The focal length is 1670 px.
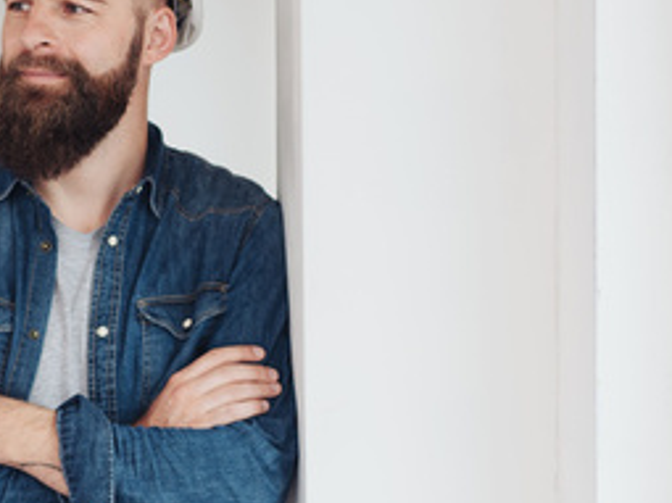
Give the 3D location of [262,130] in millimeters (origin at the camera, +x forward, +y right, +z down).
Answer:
(3541, -155, -257)

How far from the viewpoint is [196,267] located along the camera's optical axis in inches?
64.1

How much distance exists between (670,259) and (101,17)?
614 mm

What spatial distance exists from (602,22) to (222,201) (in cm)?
50

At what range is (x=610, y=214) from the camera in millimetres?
1315

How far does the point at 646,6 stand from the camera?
1.30 metres

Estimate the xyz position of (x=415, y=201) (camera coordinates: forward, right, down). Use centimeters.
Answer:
(149, 7, -5)

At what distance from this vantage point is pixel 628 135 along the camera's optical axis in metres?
1.31

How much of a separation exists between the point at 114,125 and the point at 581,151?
486 mm

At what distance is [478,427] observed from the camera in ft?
4.92

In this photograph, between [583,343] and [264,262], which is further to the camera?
[264,262]

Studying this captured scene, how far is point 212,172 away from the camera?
1700 millimetres

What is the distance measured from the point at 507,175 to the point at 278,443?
13.0 inches

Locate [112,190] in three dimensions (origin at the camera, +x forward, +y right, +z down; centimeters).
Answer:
(166, -22, -6)

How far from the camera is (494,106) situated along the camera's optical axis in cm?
149

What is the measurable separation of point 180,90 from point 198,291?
1891 mm

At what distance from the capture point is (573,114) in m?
1.40

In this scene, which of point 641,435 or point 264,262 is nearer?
point 641,435

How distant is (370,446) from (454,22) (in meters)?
0.39

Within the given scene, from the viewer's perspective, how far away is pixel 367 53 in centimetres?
149
